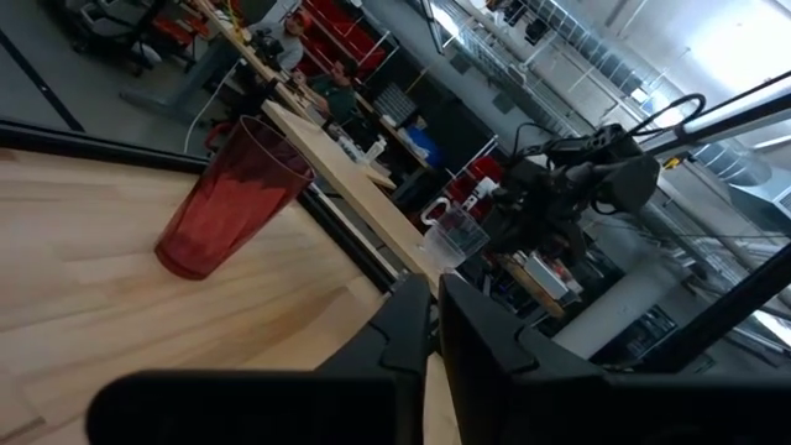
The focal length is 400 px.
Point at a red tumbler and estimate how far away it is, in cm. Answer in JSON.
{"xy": [256, 174], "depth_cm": 36.4}
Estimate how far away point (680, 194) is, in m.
3.840
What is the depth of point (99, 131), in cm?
216.4
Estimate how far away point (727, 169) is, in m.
3.156
